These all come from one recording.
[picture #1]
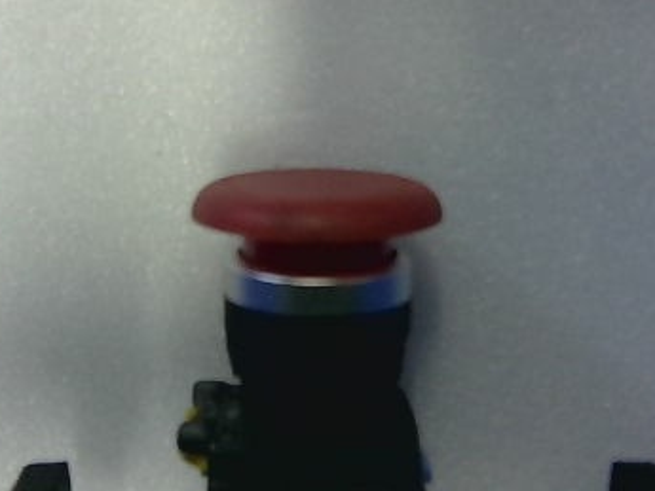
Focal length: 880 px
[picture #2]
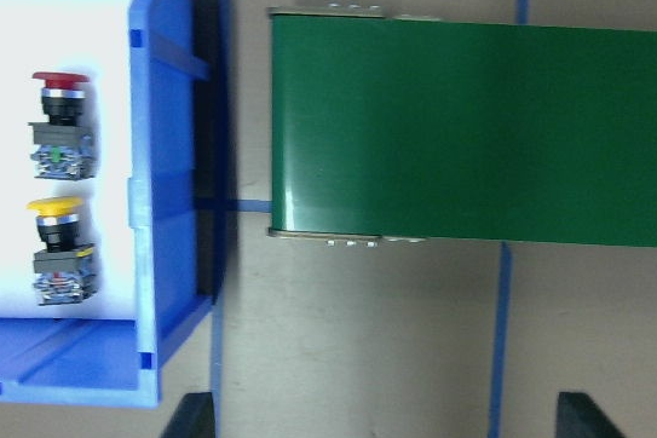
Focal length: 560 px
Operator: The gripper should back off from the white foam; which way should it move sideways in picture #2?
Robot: right
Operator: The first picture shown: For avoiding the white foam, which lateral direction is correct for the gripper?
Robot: left
